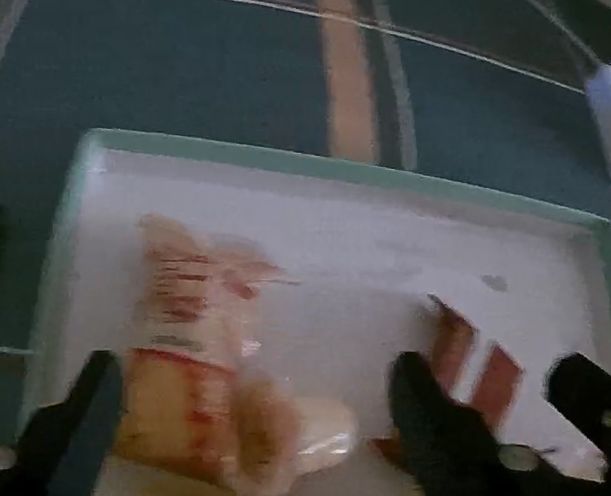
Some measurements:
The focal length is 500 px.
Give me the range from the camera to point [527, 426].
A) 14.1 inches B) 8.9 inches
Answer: B) 8.9 inches
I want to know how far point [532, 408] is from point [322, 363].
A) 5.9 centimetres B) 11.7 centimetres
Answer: B) 11.7 centimetres
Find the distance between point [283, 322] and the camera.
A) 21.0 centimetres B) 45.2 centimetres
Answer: A) 21.0 centimetres
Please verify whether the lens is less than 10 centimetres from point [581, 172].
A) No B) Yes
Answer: A) No
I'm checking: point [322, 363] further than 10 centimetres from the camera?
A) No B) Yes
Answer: B) Yes
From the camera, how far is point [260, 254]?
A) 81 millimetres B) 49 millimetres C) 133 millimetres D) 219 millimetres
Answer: D) 219 millimetres
